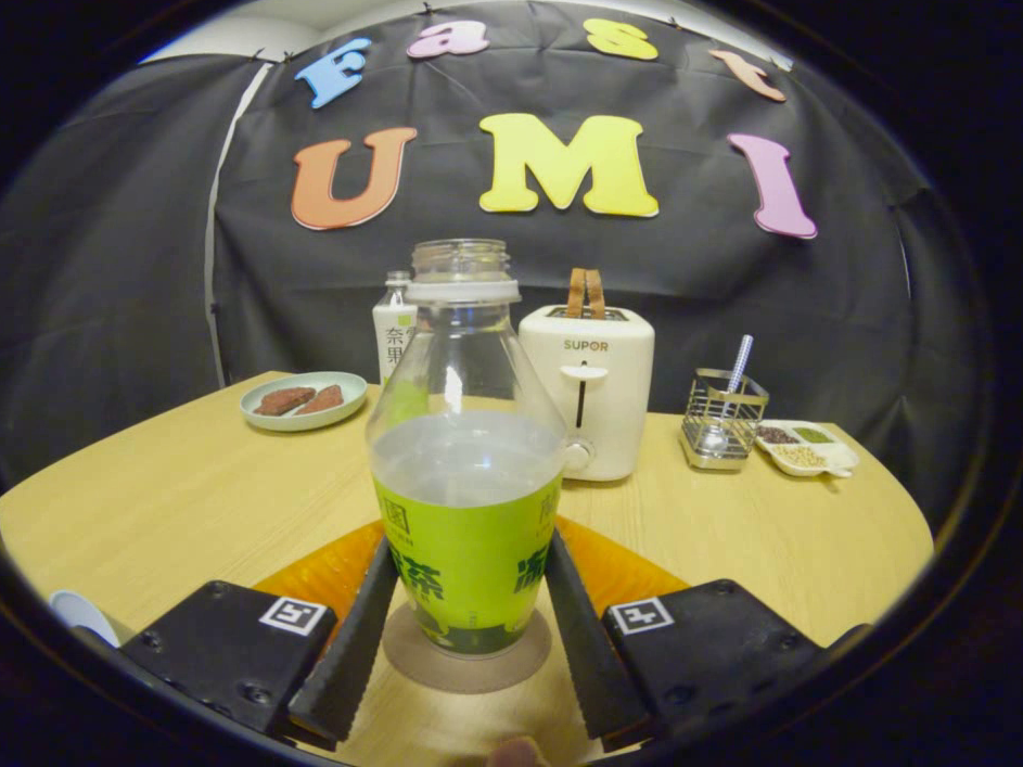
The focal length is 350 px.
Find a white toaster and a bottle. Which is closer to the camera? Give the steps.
White toaster: at (588, 353), depth ≈ 27.3 cm
Bottle: at (468, 429), depth ≈ 9.0 cm
Compare the depths: 9.0 < 27.3
Closer to the camera: bottle
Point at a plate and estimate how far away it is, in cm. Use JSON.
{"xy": [318, 380], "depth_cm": 56.2}
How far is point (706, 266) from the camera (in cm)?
46.2
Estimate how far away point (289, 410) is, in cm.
46.3
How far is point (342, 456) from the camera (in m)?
0.360
